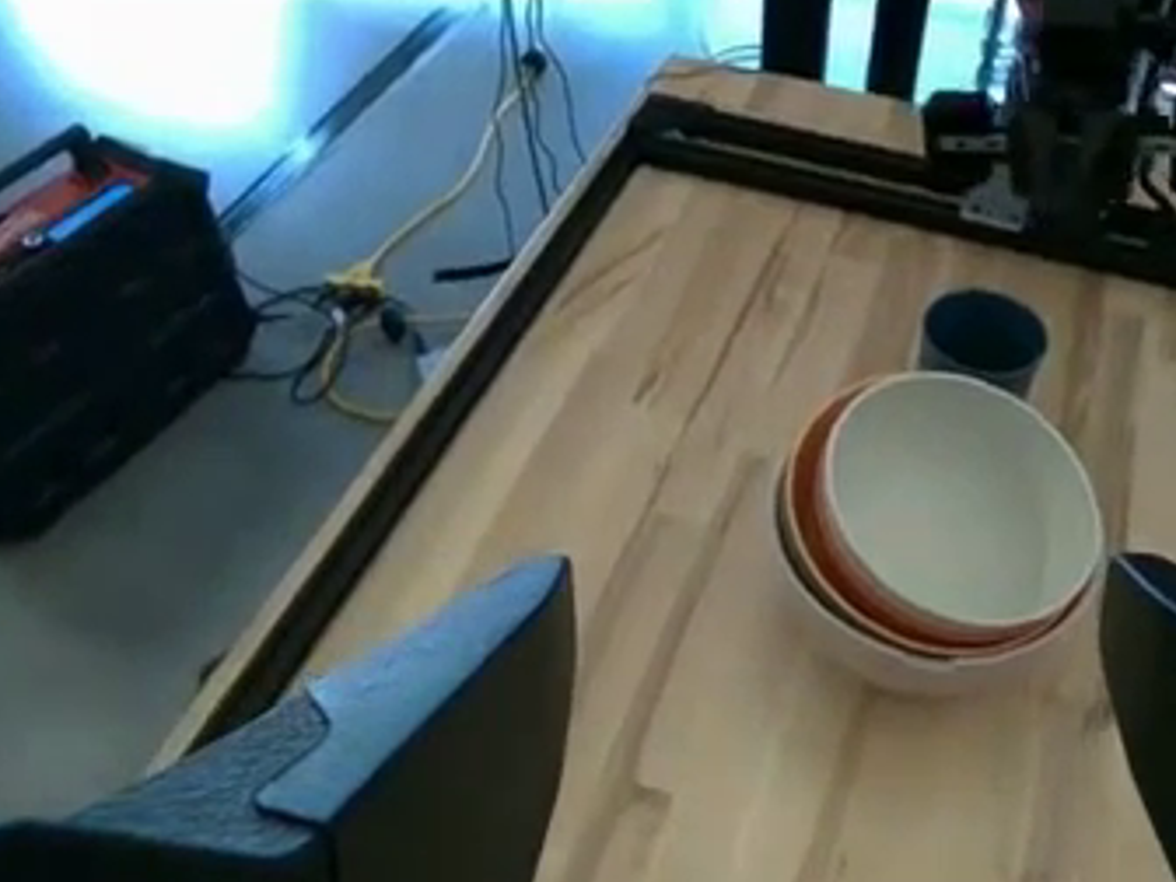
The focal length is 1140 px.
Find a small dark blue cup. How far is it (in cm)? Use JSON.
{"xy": [981, 341], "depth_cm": 73.8}
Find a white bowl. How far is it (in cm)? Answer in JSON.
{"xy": [960, 495], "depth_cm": 62.9}
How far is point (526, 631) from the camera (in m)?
0.09
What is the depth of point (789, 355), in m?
0.85
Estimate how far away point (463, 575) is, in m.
0.70
